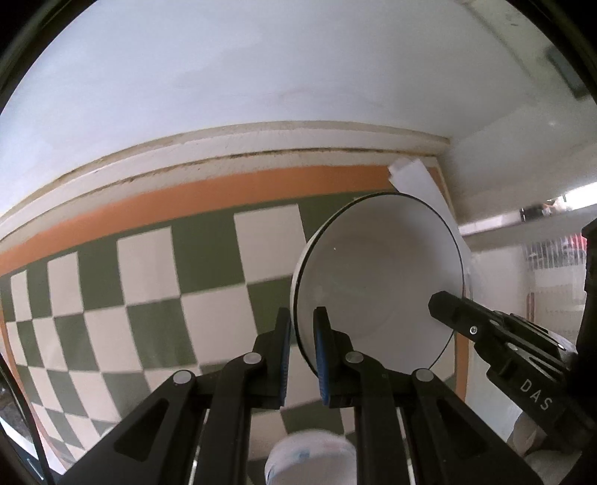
The actual distance between the spot at column 134, row 140 and the spot at column 474, row 211 is close to 50.5 cm.
The actual distance between the spot at column 164, row 119 and the spot at column 325, row 344 is close to 23.8 cm.
The actual distance between the spot at column 333, row 368 and the spot at column 206, row 303 is close to 19.0 cm.
Checking the spot at column 332, row 426 against the spot at column 333, row 368, the one with less depth is the spot at column 333, row 368.
In this image, the depth of the spot at column 134, row 140 is roughly 17.7 cm.
Along the camera's viewing axis, the spot at column 206, row 303 is 22.4 cm out.
The spot at column 325, row 344 sits 8.3 cm from the camera.
Looking through the camera, the spot at column 474, row 211 is about 31.5 cm away.
